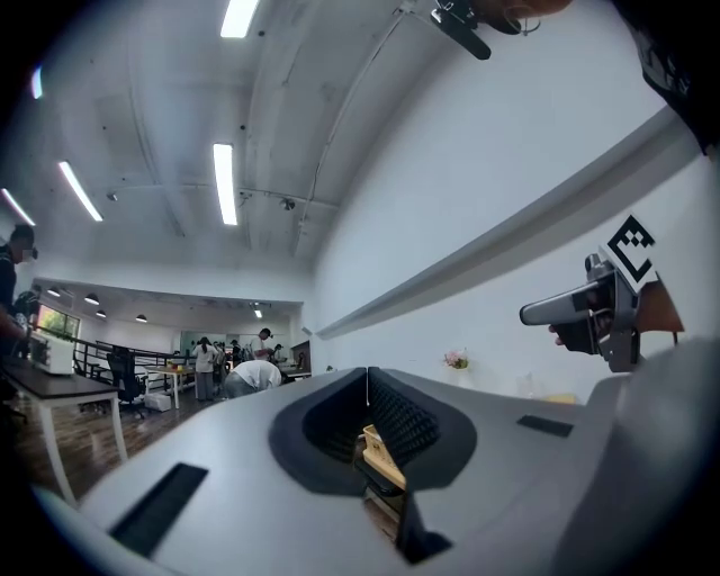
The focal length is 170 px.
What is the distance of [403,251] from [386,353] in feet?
2.844

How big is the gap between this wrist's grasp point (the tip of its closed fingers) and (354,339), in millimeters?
1884

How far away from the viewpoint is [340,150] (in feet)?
5.093

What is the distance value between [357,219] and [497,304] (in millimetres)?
1462

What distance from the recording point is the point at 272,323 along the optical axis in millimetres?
4917

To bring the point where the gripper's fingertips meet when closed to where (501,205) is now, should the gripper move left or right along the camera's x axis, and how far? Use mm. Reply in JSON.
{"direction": "right", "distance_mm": 544}

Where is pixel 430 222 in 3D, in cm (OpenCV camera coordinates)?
(37.5, -35.1, 86.5)

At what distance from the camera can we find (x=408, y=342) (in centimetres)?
116.5

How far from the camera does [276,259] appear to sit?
3.241 meters

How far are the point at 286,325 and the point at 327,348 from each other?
2.944 m

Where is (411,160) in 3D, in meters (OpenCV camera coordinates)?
(0.343, -0.878, 1.003)

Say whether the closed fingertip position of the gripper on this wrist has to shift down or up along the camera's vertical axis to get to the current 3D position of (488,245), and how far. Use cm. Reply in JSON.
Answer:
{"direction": "up", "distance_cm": 24.6}

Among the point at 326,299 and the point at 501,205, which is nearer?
the point at 501,205

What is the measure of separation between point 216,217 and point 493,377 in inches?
153.97

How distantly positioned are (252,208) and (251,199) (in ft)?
0.609

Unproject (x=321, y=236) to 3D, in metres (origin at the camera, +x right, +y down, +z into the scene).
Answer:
(-0.723, -0.875, 2.907)

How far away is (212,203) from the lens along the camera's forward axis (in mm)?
2008

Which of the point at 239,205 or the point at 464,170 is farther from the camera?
the point at 239,205

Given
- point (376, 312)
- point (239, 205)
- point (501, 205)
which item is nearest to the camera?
point (501, 205)

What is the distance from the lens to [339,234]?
2.170 m

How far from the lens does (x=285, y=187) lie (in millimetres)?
2029

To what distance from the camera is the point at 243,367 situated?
1.424 metres

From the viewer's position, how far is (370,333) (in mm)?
1624

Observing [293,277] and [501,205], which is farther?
[293,277]

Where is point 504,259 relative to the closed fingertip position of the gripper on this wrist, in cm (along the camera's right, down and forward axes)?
(64.9, -17.6, 53.4)

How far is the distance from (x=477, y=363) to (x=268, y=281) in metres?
3.354

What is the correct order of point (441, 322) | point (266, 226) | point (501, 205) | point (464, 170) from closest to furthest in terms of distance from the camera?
point (501, 205) → point (464, 170) → point (441, 322) → point (266, 226)
